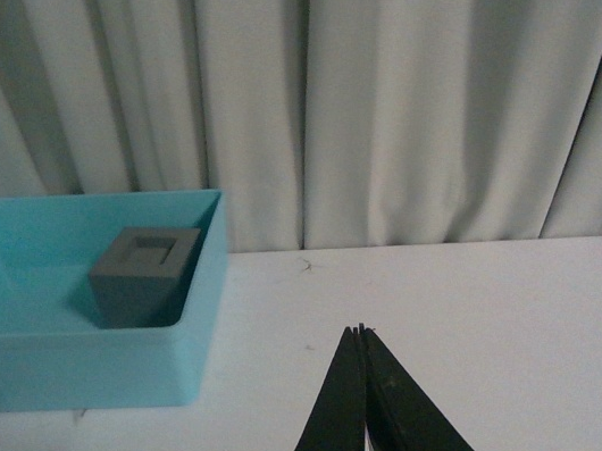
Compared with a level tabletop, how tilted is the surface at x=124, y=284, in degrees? approx. 86°
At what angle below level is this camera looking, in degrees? approx. 32°
